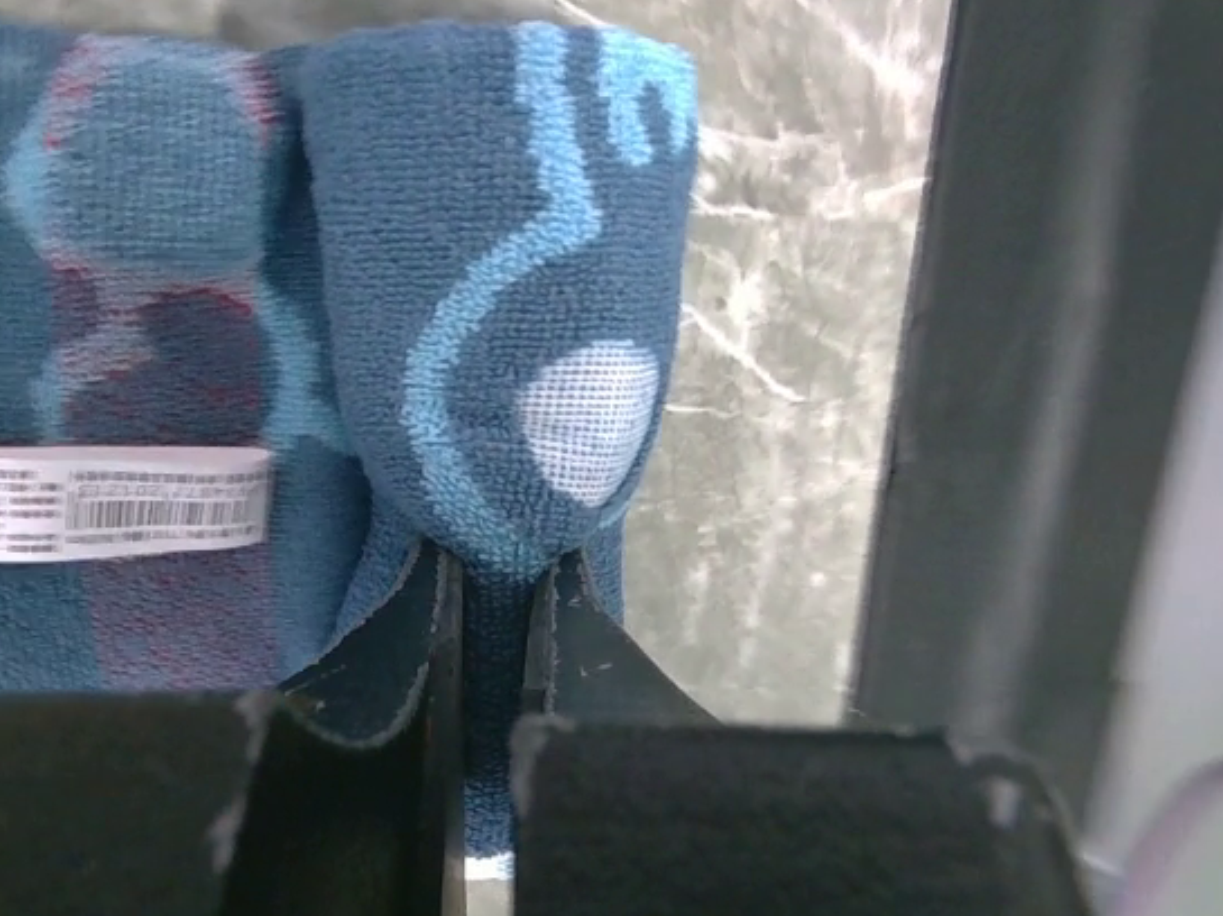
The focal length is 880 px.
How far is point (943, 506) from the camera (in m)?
0.23
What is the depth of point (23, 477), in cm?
12.3
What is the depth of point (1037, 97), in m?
0.21
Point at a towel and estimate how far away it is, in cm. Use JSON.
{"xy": [378, 257], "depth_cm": 11.5}
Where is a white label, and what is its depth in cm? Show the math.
Location: (63, 504)
Edge pixels: (58, 447), (58, 560)
Apparent size = 560 − 447 = 113 px
Actual size ≈ 1.7 cm
Depth = focal length × actual size ÷ apparent size = 880 × 1.7 ÷ 113 = 13.2 cm
